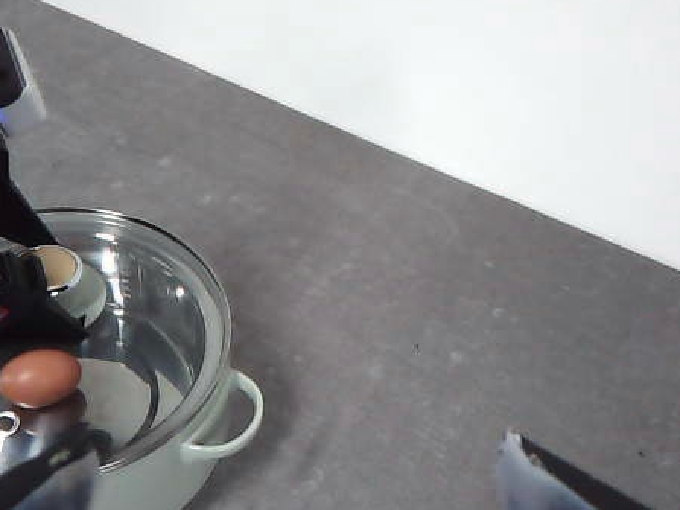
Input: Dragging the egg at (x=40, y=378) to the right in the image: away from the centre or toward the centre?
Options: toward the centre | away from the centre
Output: toward the centre
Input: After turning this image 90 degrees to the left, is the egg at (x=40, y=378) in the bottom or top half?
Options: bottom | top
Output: bottom
